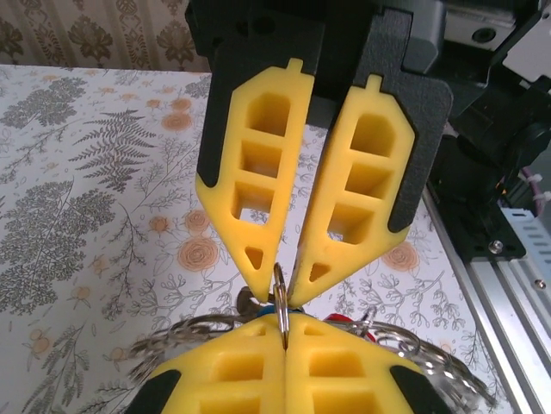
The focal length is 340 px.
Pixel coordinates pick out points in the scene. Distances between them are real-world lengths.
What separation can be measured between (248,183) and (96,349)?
0.252 meters

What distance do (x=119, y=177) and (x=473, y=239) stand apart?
39.8cm

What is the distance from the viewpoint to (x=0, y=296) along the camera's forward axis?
0.286m

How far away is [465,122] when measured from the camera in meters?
0.324

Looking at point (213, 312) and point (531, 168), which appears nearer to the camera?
point (213, 312)

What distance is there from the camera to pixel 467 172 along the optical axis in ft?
1.185

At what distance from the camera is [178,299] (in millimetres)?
297

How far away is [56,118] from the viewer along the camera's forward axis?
44.6 cm

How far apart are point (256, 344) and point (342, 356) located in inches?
0.73

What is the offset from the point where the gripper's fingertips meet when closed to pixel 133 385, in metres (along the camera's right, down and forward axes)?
(-0.111, 0.100, 0.156)

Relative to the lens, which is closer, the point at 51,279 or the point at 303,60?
the point at 303,60

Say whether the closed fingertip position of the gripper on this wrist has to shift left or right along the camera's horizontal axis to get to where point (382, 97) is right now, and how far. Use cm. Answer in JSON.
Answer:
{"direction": "right", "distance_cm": 2.5}

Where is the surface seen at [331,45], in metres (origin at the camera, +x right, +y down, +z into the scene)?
(0.016, -0.048, 0.099)

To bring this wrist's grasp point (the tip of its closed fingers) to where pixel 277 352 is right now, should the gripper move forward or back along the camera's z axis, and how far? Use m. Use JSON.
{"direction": "back", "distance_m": 0.024}

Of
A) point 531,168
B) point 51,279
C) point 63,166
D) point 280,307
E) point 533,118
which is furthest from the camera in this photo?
point 531,168

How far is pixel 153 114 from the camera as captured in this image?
0.468 meters

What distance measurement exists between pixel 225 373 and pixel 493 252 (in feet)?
1.181

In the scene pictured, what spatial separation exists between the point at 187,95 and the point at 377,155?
471mm

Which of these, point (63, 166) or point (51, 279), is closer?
point (51, 279)

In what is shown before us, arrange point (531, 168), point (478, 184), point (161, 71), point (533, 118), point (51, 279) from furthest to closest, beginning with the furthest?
point (161, 71)
point (531, 168)
point (478, 184)
point (51, 279)
point (533, 118)

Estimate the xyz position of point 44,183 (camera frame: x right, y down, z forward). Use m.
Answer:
(-0.262, -0.027, 0.372)

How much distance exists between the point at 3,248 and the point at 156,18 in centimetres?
40.9

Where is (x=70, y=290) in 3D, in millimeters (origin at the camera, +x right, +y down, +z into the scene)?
(-185, 73, 295)

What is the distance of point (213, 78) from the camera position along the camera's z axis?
88 mm

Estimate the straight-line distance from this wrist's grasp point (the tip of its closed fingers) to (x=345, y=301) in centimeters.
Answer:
22.8

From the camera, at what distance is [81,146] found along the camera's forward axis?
0.415 m

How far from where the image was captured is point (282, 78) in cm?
8.8
